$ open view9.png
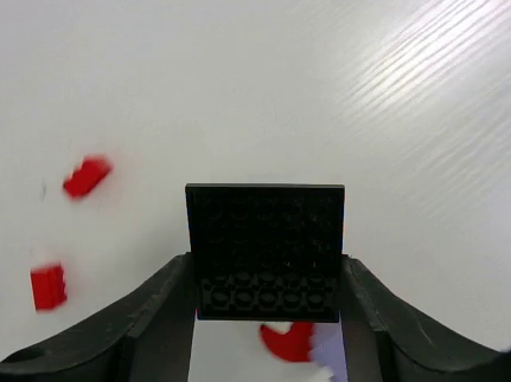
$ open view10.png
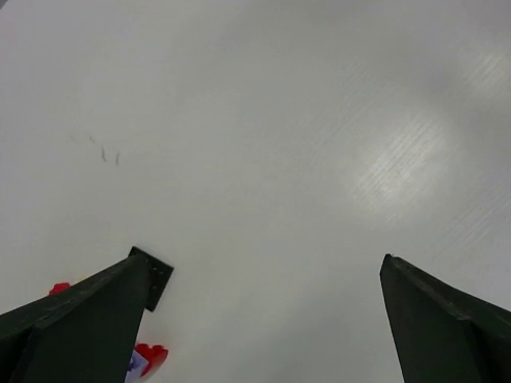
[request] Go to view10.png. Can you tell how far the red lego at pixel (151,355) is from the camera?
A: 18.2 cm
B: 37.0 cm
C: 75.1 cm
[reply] B
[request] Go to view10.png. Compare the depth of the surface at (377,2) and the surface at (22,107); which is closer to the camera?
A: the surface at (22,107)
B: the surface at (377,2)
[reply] B
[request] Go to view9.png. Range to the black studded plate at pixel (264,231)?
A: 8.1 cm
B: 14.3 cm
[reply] B
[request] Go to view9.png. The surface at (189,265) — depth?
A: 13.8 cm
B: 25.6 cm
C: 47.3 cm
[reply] A
